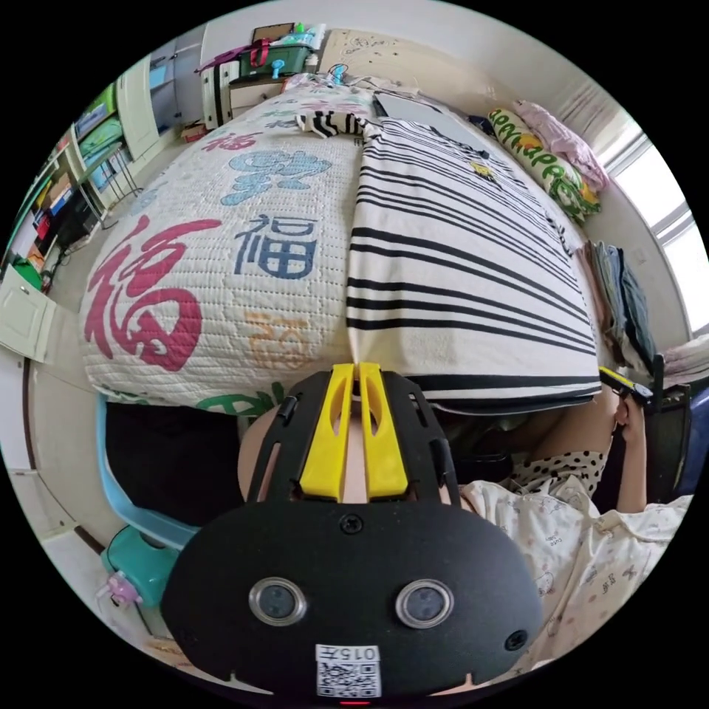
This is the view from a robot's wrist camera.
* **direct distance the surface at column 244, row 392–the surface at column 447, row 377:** 262 mm.
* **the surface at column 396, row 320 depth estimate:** 206 mm.
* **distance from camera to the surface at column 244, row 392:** 268 mm.
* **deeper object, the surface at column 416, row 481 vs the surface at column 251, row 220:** The surface at column 251, row 220.
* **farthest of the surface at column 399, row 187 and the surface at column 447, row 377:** The surface at column 399, row 187.
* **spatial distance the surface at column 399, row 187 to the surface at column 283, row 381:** 348 mm.
